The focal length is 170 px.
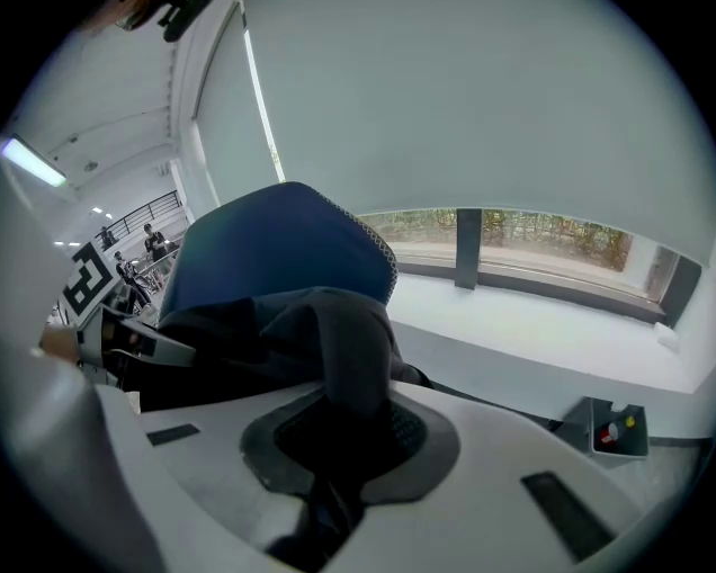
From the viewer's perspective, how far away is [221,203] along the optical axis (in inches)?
63.47

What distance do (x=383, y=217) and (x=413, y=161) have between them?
40.4 centimetres

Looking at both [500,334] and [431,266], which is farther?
[431,266]

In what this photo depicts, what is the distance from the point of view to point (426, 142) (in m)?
0.355

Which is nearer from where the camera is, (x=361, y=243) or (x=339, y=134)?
(x=361, y=243)

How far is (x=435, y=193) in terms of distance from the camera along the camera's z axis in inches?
16.37

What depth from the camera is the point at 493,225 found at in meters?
0.474

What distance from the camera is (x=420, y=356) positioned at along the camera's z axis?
0.487m

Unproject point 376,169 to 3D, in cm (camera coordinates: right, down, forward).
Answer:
(5.9, -37.5, 48.1)

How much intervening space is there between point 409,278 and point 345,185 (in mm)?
441

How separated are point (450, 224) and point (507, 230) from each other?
0.694ft

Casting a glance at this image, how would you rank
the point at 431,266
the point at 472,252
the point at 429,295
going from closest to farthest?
1. the point at 472,252
2. the point at 429,295
3. the point at 431,266

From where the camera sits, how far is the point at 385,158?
44.4 centimetres

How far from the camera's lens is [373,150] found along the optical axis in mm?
450

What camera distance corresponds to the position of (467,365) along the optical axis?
387 millimetres

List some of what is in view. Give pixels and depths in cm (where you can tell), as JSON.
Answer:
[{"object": "chair", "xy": [279, 251]}, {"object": "bag", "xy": [341, 337], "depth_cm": 9.2}]

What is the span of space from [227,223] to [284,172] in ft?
2.348

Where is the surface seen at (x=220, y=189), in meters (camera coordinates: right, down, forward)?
(-1.543, -1.093, 1.447)
